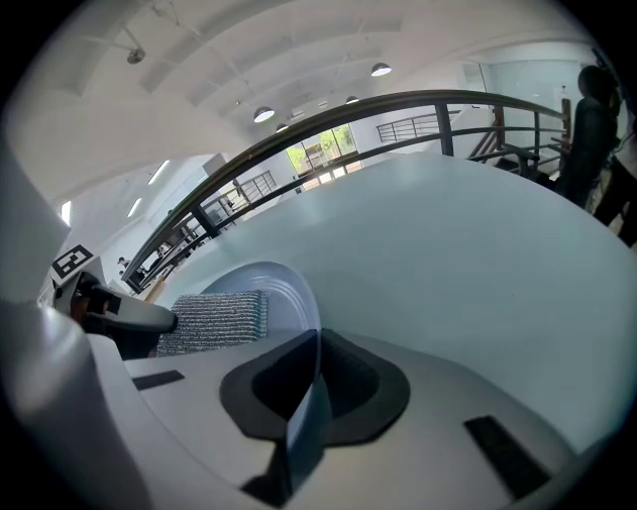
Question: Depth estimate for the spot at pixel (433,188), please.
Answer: The depth of the spot at pixel (433,188) is 251mm.

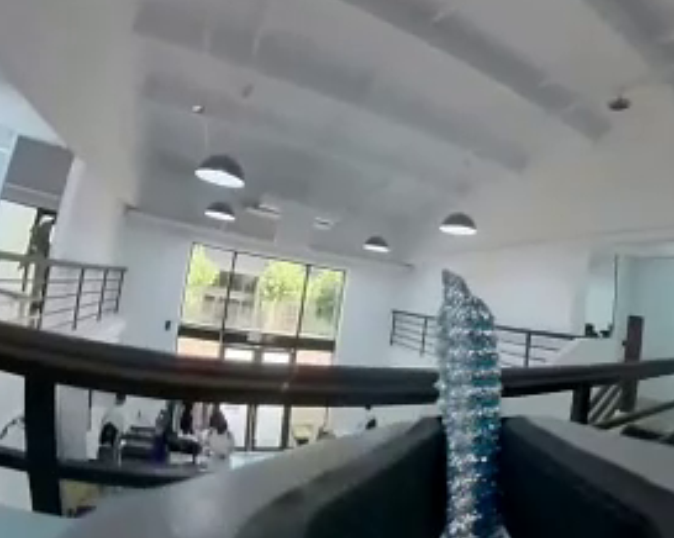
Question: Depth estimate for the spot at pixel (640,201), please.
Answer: The depth of the spot at pixel (640,201) is 3506mm.

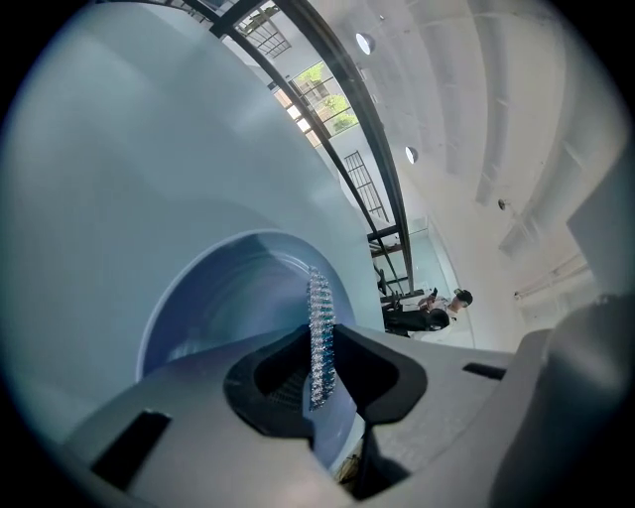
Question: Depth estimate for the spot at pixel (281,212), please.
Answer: The depth of the spot at pixel (281,212) is 202mm.

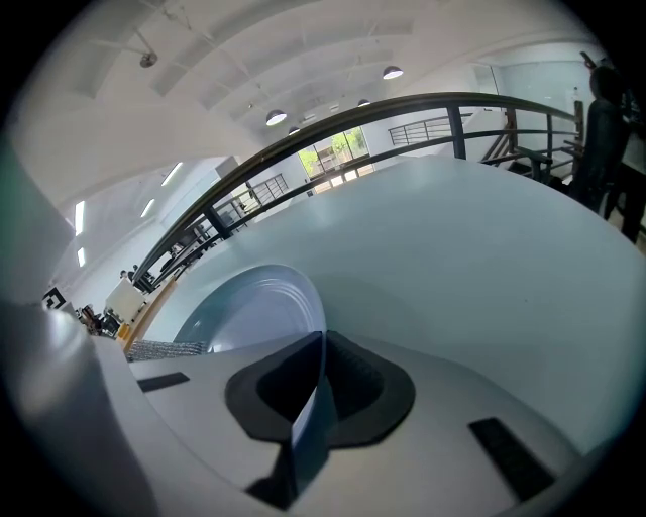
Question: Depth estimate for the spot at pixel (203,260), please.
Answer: The depth of the spot at pixel (203,260) is 619mm.

